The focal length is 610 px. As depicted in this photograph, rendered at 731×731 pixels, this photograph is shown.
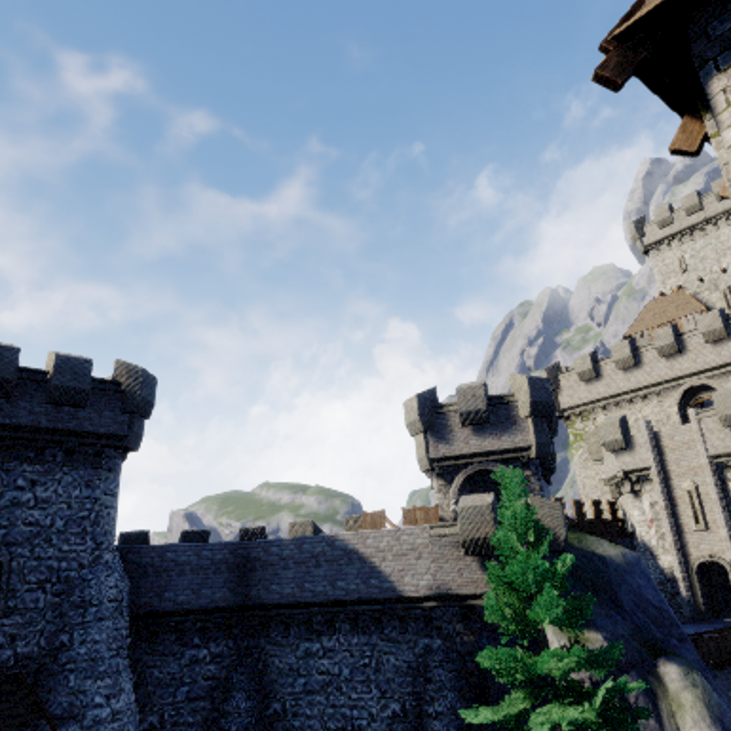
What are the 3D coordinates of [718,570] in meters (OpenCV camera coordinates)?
(21.01, 12.18, 37.15)

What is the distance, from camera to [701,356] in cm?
3954

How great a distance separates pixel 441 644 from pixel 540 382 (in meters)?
12.1

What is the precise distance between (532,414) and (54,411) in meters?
19.8

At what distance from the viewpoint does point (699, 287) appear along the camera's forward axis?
5259 centimetres

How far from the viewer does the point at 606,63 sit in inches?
229

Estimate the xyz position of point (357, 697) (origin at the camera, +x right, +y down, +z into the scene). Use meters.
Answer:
(-0.32, 12.66, 23.64)

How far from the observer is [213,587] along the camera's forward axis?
25.4m

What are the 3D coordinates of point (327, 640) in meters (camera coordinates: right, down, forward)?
(-1.55, 10.97, 24.64)

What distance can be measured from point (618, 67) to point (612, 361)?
4132 cm

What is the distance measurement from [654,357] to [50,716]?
39.0 m

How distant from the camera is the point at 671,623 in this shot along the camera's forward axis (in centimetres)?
2456

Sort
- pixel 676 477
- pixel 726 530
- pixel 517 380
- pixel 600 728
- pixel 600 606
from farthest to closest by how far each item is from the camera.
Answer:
pixel 676 477, pixel 726 530, pixel 517 380, pixel 600 606, pixel 600 728

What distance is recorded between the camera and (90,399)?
22945mm

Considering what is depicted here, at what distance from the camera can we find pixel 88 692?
788 inches

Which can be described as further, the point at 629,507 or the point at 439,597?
the point at 629,507

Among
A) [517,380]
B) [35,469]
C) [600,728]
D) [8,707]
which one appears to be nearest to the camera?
[600,728]

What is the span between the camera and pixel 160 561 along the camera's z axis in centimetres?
2492

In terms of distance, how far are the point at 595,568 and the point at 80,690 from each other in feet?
62.8

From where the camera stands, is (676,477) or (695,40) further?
(676,477)

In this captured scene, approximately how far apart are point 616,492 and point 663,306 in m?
20.9

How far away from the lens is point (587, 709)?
15963 millimetres

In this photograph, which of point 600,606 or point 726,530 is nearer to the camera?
point 600,606
